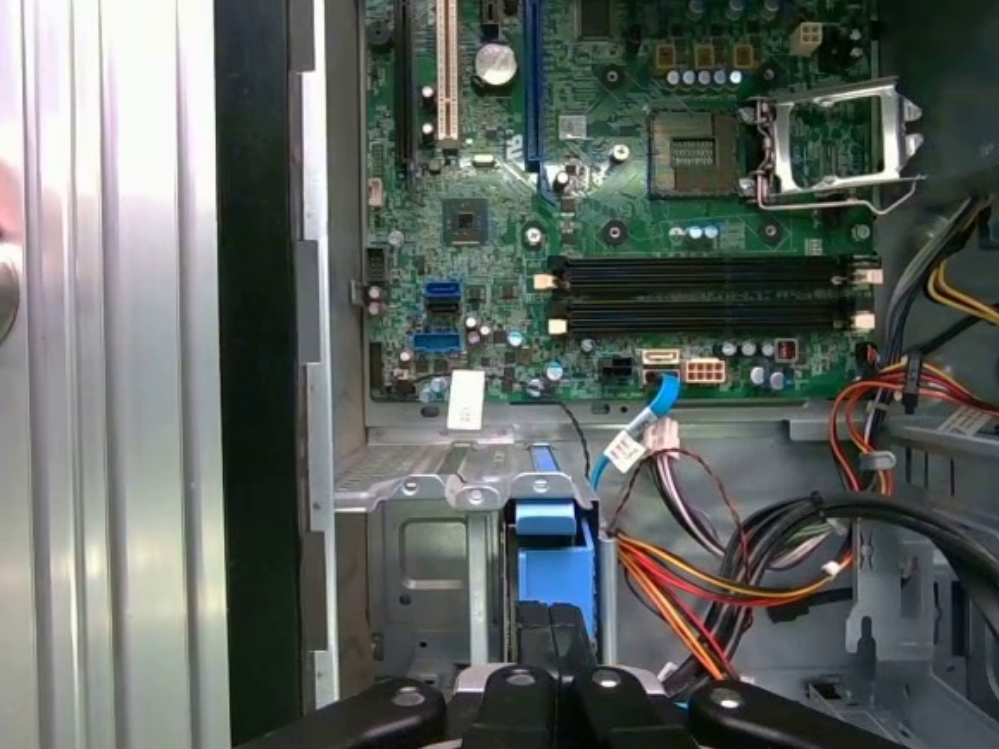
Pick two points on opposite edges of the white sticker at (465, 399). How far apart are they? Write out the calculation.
Actual size: about 2.3 cm
Edge pixels: (464, 428), (468, 369)
Size in the image = sqrt((468 - 464)^2 + (428 - 369)^2) = 59 px
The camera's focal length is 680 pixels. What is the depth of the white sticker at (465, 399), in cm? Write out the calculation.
Depth = focal length * actual size / size in the image = 680 * 2.3 / 59 = 26.5 cm
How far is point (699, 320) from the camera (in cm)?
31.9
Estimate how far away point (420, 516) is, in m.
0.343
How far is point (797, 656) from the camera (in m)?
0.343
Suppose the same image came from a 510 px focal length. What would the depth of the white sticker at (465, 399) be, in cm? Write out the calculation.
Depth = focal length * actual size / size in the image = 510 * 2.3 / 59 = 19.9 cm
